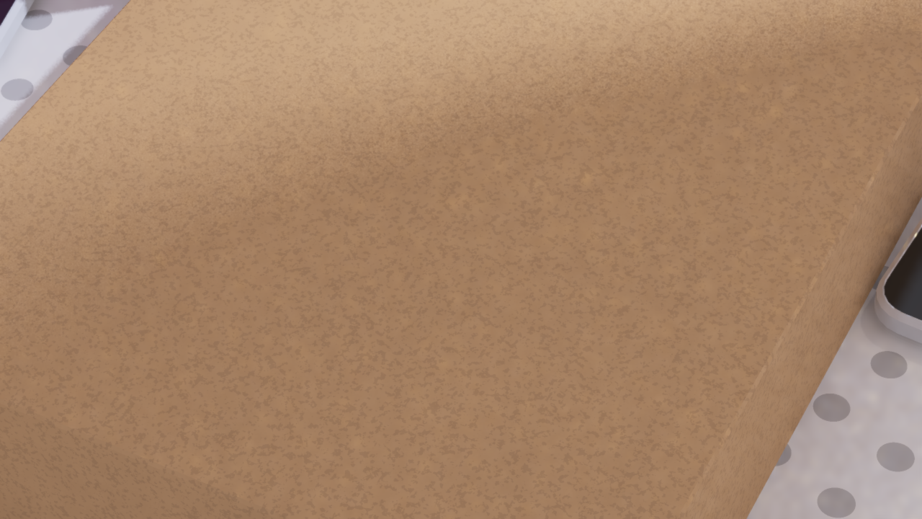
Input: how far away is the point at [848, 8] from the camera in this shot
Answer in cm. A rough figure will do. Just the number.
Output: 69
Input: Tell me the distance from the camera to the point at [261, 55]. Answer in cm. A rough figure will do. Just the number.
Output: 68
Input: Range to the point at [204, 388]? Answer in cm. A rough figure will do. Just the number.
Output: 60
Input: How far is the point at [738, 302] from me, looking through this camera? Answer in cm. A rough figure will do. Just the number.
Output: 61
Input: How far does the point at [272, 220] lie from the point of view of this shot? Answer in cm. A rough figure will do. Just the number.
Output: 64
